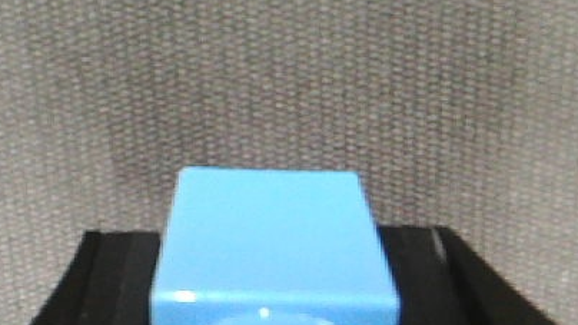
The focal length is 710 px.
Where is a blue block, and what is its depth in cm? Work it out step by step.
Pixel: (273, 317)
Edges: (152, 312), (398, 312)
Size in pixels = 398 - 152 = 246 px
Real size ≈ 2.7 cm
Depth = focal length * real size / size in pixels = 710 * 2.7 / 246 = 7.8 cm
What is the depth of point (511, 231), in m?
0.156
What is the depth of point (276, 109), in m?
0.151
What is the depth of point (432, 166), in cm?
15.3
